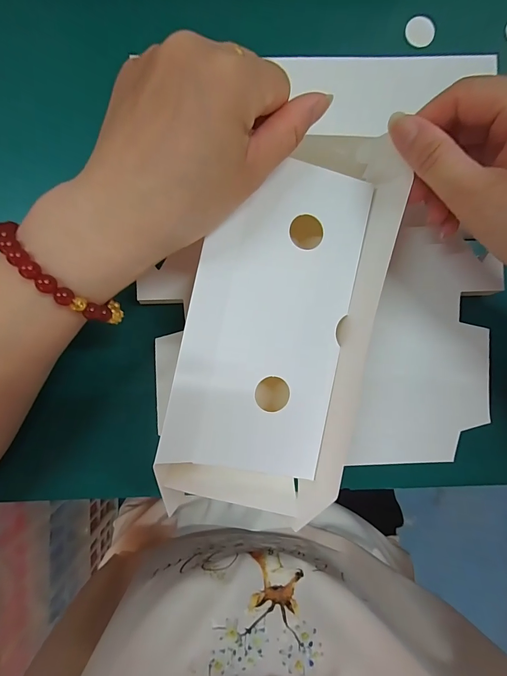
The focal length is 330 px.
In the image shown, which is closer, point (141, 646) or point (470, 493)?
point (141, 646)

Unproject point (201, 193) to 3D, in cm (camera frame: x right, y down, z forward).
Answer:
(-2.3, -6.4, 14.6)

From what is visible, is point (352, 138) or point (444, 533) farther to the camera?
point (444, 533)

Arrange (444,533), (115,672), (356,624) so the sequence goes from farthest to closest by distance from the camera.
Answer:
1. (444,533)
2. (356,624)
3. (115,672)

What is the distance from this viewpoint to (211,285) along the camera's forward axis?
18.1cm

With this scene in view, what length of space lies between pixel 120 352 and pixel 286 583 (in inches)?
7.45

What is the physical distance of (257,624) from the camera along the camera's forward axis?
0.655 feet

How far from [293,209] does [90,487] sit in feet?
0.787

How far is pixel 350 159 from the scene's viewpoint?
0.195 metres

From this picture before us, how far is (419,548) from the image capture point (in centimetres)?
96.3

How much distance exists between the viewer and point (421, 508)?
0.985m

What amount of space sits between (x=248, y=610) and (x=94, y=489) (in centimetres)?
13.5

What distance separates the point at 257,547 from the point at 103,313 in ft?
0.671

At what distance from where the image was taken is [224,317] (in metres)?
0.185

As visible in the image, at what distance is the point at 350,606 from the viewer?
200mm

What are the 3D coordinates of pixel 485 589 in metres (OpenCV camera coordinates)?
(0.606, 0.656, 0.873)

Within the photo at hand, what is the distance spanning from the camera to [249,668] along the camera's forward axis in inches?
7.15

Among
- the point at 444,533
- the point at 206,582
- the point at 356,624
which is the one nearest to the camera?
the point at 356,624

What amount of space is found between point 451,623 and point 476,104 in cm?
30.9

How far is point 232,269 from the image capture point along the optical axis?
0.184m

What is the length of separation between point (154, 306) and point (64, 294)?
93 mm

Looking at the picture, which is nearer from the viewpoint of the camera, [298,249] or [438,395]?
[298,249]

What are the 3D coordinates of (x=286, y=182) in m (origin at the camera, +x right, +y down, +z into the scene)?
(0.018, -0.087, 0.186)
